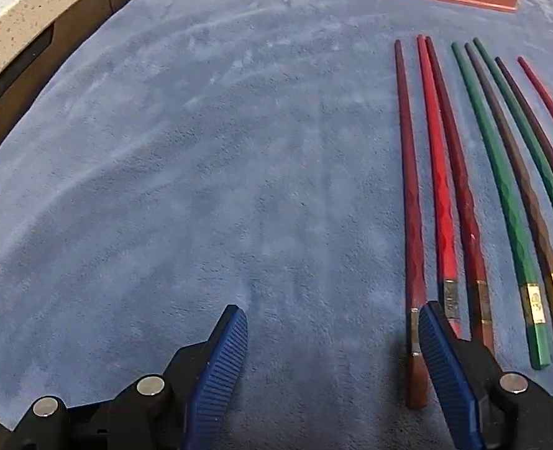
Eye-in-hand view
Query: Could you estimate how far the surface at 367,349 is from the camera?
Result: ~5.4 inches
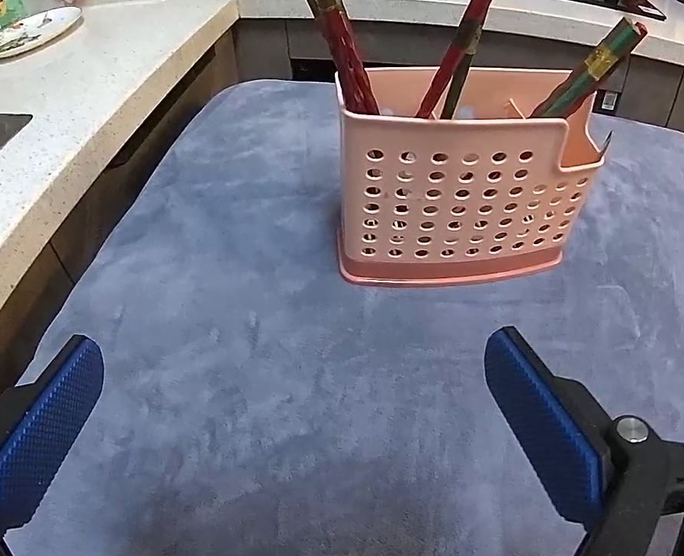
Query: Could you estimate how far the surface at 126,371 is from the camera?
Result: ~11.8 inches
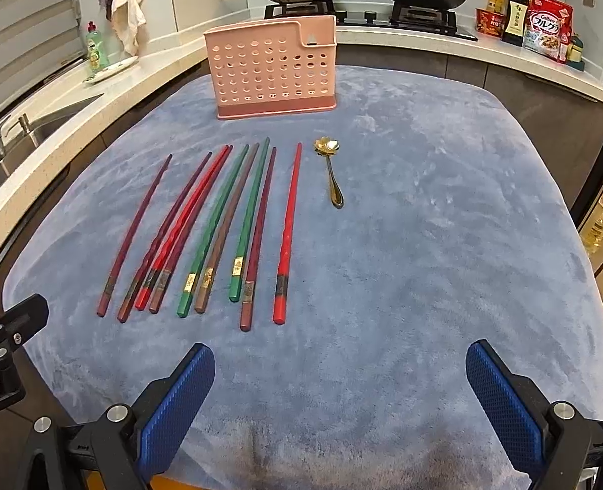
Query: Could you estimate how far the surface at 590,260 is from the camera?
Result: ~38.3 inches
